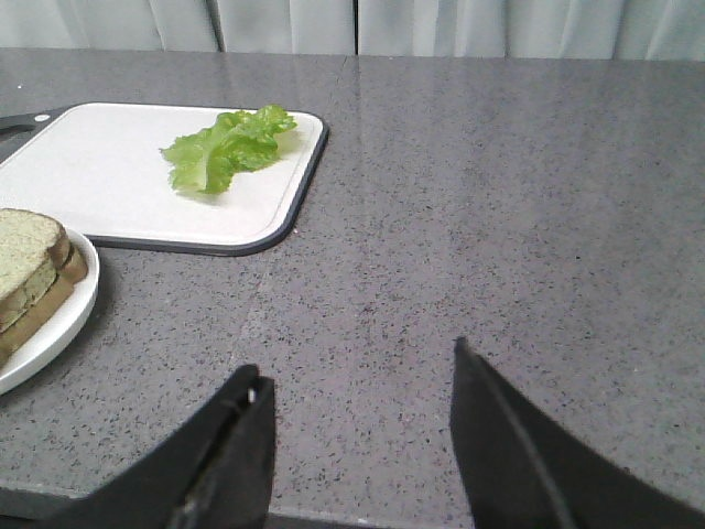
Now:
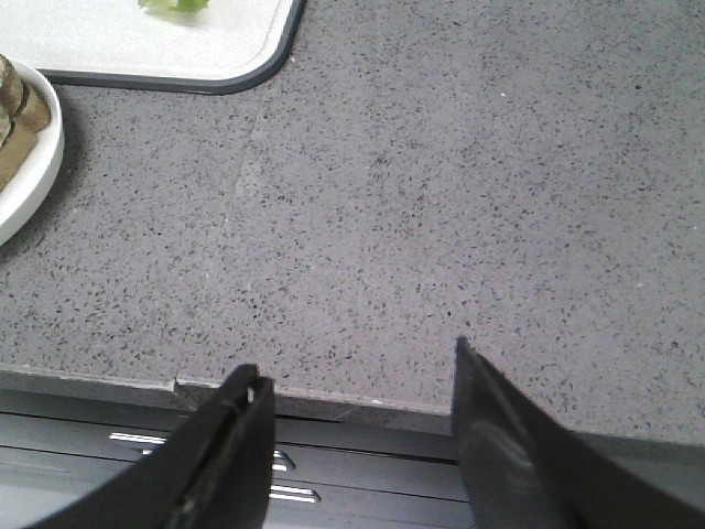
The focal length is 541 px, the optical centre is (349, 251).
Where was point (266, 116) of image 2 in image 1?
[271, 273]
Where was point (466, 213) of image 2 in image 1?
[441, 354]
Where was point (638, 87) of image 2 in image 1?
[578, 257]
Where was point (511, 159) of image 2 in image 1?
[477, 311]
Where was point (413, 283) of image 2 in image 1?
[395, 413]
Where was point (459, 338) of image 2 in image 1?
[437, 462]
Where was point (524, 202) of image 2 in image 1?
[490, 346]
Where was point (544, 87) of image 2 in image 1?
[501, 256]
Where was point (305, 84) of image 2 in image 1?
[305, 249]
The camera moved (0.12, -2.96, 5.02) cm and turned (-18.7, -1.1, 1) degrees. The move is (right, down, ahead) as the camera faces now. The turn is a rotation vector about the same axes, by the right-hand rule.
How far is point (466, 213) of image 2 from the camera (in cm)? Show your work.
In image 1: (441, 354)
Lens distortion: small
Corrected for the turn = (441, 354) rotated by (18.7, 1.1, -1) degrees = (451, 174)
Shift in y = 174 - 213 = -39 px
Pixels from centre = 174 - 251 = -77 px
Depth = (focal length * move down - pixels from centre * move ahead) / shift = (541 * (-2.96) - (-77) * 5.02) / (-39) = (-1601.36 - (-386.54)) / (-39) = -1214.82 / (-39) = 31.1 cm
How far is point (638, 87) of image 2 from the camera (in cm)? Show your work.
In image 1: (578, 257)
Lens distortion: small
Corrected for the turn = (578, 257) rotated by (18.7, 1.1, -1) degrees = (602, 69)
Shift in x = 602 - 638 = -36 px
Pixels from centre = 602 - 349 = 253 px
Depth = (focal length * move right - pixels from centre * move ahead) / shift = (541 * 0.12 - 253 * 5.02) / (-36) = (64.92 - 1270.06) / (-36) = -1205.14 / (-36) = 33.5 cm
